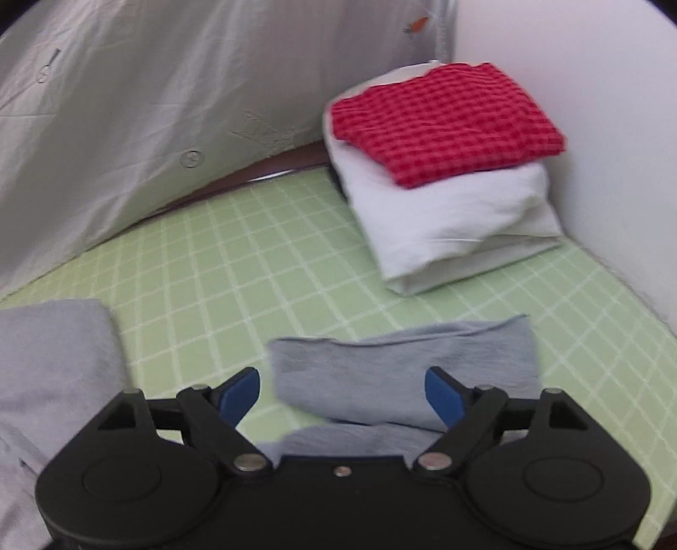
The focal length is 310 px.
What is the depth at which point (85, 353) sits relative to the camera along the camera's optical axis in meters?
0.245

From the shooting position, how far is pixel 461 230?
273mm

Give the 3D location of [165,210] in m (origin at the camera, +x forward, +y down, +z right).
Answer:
(0.437, -0.135, -0.290)

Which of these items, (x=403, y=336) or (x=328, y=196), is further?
(x=328, y=196)

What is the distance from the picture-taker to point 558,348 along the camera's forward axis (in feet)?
0.809

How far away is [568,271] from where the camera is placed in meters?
0.324

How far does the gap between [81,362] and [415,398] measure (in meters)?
0.325

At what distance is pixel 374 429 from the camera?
0.646ft

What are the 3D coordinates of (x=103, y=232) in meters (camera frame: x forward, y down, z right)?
(0.380, -0.095, -0.376)

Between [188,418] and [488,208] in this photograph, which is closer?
[188,418]

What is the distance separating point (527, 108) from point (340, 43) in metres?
0.293

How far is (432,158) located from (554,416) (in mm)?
283

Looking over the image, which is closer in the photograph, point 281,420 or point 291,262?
point 281,420

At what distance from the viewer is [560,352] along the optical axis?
243mm

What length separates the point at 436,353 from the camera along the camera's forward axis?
242 mm

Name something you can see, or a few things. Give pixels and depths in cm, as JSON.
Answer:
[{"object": "folded red checked garment", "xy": [444, 122], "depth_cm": 31.4}, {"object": "pale grey sheet", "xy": [169, 105], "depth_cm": 32.0}]

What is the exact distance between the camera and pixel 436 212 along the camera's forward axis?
0.279m

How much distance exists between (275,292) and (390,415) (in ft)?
0.540
